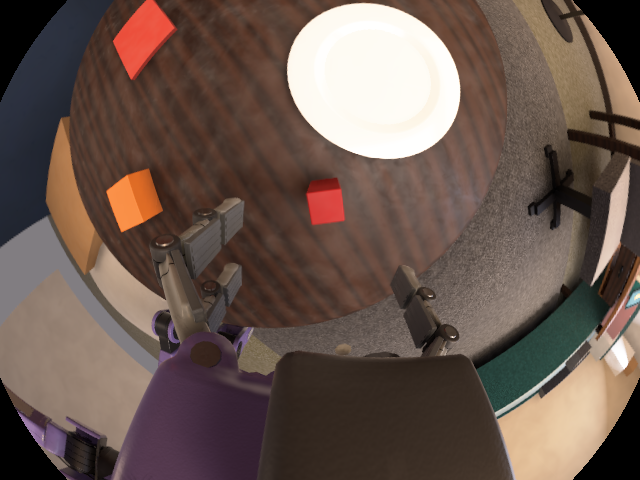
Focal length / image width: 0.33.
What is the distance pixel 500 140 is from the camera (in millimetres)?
247

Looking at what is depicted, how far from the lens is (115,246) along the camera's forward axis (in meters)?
0.37

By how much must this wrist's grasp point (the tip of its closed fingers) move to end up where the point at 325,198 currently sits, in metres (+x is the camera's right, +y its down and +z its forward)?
(0.006, -0.065, 0.080)

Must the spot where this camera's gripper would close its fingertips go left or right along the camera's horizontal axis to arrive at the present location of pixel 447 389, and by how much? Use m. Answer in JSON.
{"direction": "right", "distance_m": 0.017}

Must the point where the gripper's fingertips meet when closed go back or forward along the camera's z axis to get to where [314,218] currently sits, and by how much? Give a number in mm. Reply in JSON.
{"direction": "forward", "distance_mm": 91}

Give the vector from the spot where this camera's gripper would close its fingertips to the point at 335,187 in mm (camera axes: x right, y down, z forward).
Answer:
(17, -78, 82)

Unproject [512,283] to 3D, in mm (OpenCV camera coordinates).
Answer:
(1279, 289, 958)

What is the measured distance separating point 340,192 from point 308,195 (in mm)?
36

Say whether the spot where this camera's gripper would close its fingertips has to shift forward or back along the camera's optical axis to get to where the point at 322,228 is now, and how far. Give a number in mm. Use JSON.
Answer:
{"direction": "forward", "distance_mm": 183}

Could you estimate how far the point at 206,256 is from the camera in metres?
0.09

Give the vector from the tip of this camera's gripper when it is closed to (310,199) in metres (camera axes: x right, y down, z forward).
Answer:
(-0.011, -0.064, 0.081)

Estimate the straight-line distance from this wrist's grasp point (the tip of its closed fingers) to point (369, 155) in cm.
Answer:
19.4

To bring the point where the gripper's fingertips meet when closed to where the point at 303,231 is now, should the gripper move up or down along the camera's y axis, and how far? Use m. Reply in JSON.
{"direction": "up", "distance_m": 0.032}

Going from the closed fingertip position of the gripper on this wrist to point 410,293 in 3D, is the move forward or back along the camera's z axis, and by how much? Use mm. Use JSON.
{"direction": "back", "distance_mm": 21}

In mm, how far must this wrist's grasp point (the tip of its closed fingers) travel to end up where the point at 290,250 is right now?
209

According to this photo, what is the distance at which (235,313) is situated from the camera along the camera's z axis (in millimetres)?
435

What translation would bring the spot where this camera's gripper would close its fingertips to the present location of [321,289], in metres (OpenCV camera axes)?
(0.003, 0.076, 0.239)

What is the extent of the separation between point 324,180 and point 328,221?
75 millimetres

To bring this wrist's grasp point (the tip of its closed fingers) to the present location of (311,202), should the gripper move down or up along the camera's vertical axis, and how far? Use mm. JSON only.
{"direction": "up", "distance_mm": 61}

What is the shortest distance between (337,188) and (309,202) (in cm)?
3.5
